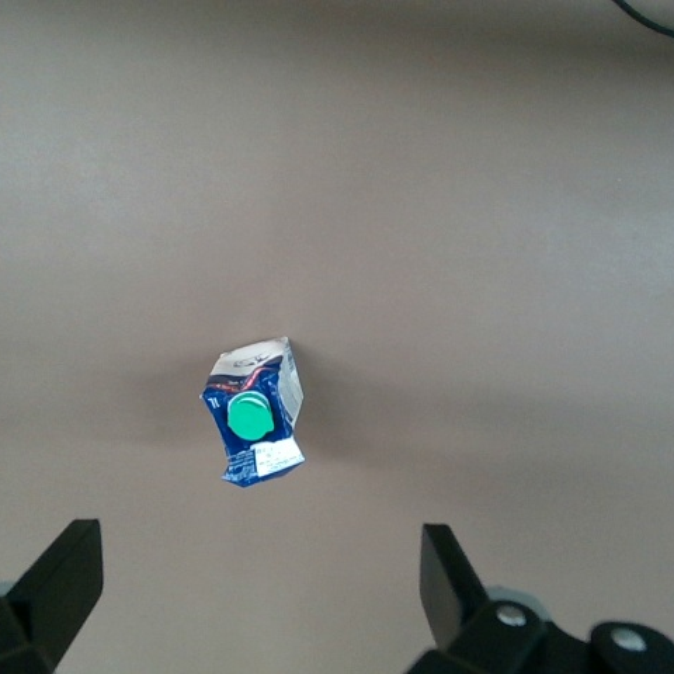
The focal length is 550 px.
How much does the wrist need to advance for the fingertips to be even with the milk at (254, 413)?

22.3 cm along the approach axis.

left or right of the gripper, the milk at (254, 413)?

Left, no doubt.

